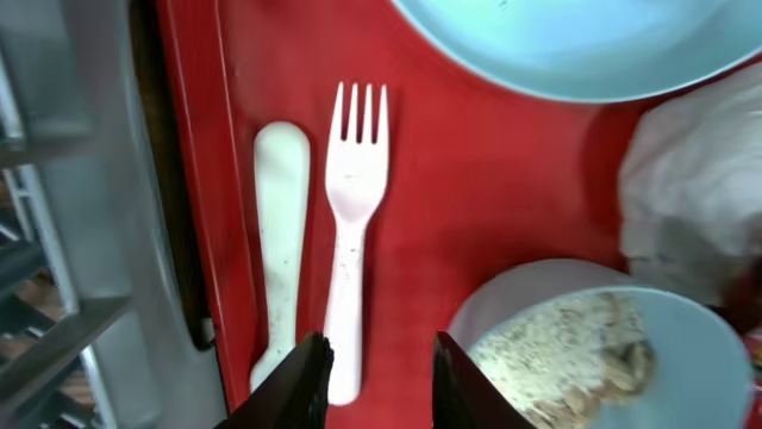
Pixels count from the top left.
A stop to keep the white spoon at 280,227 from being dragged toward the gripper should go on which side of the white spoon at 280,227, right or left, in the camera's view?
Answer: right
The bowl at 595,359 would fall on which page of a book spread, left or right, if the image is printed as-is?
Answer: right
